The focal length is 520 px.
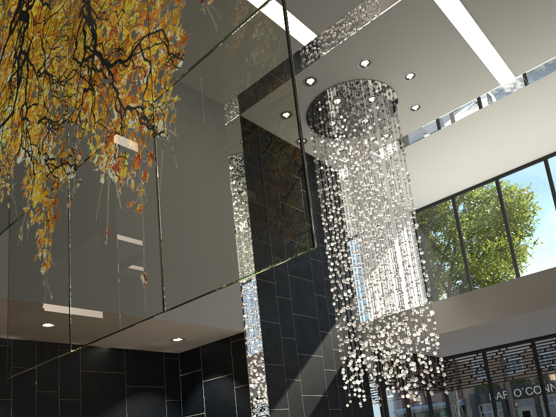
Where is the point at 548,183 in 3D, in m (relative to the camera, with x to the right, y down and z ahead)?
(4.76, -0.43, 9.48)

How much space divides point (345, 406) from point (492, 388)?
11.4ft

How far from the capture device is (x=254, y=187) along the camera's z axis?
109 cm

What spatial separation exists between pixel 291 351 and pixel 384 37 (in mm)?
3956

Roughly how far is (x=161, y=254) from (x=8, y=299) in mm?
903

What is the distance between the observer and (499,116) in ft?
27.7

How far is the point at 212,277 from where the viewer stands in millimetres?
1112

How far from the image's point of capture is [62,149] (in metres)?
1.77

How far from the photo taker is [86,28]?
184 cm

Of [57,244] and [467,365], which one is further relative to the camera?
[467,365]

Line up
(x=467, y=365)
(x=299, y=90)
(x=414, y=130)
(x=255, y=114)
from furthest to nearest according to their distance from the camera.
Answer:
(x=467, y=365) > (x=414, y=130) > (x=299, y=90) > (x=255, y=114)

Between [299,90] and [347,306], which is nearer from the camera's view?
[347,306]

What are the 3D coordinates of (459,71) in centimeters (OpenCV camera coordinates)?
(239, -174, 744)

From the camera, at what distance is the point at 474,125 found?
858 centimetres

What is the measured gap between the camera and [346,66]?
7.13 m

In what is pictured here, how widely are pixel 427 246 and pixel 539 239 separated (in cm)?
215

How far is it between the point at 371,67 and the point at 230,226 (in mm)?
6468

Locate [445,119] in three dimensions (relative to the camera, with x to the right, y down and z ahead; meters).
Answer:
(2.53, -1.30, 8.36)

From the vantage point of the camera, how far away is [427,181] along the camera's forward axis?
10067 millimetres

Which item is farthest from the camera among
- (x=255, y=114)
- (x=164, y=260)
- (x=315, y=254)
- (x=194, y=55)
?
(x=315, y=254)

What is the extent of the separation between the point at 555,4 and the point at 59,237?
669 centimetres

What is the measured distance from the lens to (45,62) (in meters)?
2.02

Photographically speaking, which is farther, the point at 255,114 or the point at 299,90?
the point at 299,90
